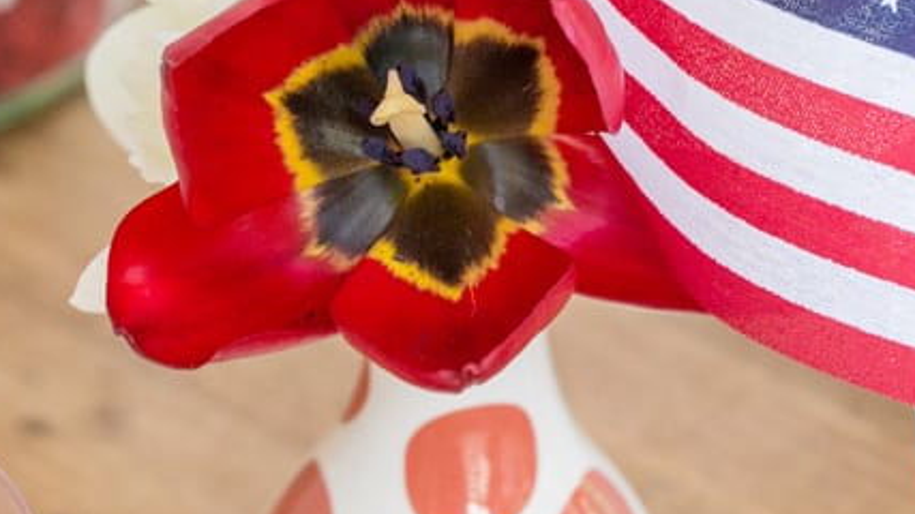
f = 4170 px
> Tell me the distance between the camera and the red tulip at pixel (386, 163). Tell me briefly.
0.679 metres from the camera.
